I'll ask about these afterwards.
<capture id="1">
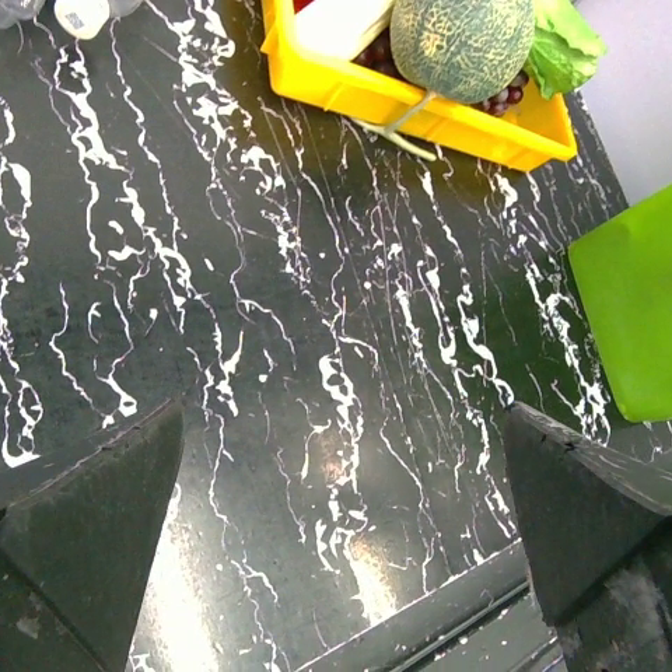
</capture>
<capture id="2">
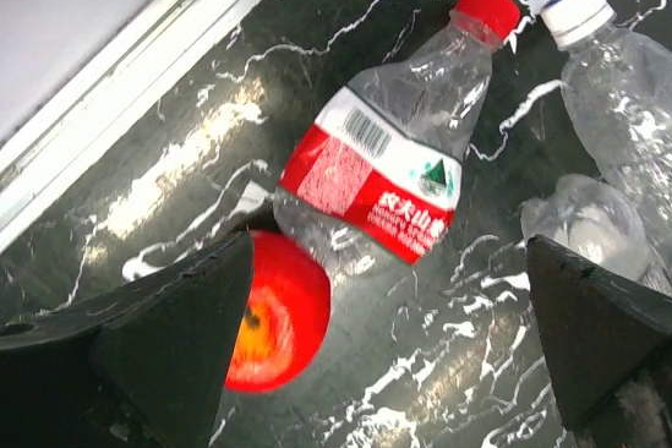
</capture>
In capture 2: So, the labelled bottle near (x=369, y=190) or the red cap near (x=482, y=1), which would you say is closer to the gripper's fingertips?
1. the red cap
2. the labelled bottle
2.
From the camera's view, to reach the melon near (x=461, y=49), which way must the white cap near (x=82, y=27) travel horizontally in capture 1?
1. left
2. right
2.
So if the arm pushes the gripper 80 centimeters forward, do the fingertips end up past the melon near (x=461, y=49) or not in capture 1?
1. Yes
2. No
1.
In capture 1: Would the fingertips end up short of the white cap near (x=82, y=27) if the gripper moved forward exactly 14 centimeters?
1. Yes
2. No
1.
